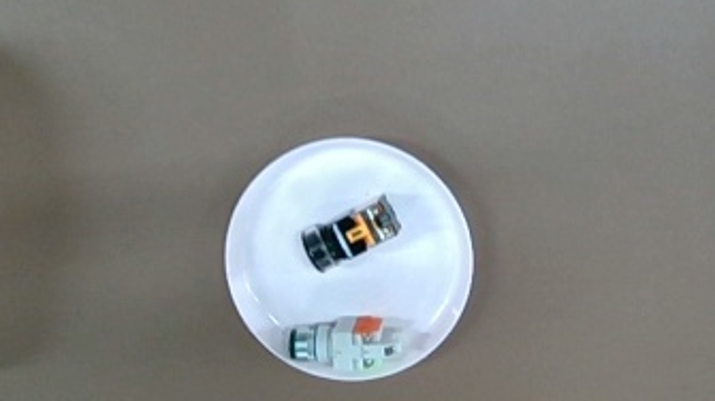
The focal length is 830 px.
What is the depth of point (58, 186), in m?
0.629
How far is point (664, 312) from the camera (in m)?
0.632
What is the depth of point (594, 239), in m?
0.626
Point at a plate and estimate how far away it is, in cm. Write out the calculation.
Pixel: (410, 280)
Edge pixels: (225, 260), (472, 260)
Apparent size = 472 - 225 = 247 px
Physical size: about 18.5 cm
Distance from the camera = focal length * physical size / apparent size = 830 * 18.5 / 247 = 62.2 cm
